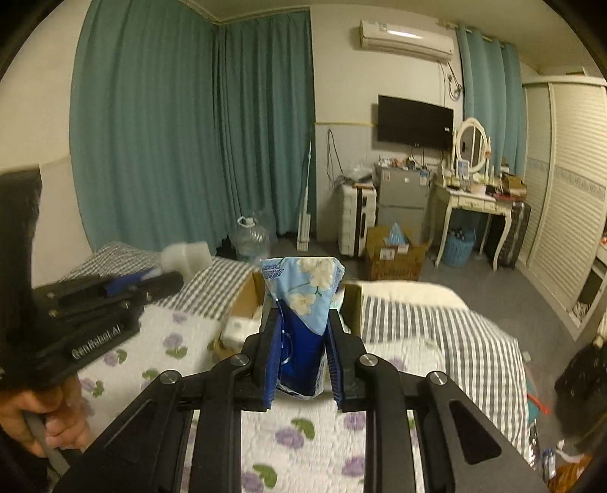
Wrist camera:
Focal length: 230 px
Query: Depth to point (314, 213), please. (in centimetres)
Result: 226.6 centimetres.
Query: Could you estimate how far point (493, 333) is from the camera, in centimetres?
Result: 37.7 centimetres.
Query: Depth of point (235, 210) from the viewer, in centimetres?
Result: 233.5 centimetres.
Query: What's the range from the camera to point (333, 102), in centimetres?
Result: 175.8 centimetres.
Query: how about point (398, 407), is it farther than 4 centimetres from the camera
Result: Yep.
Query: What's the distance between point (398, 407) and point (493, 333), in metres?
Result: 0.541 metres.
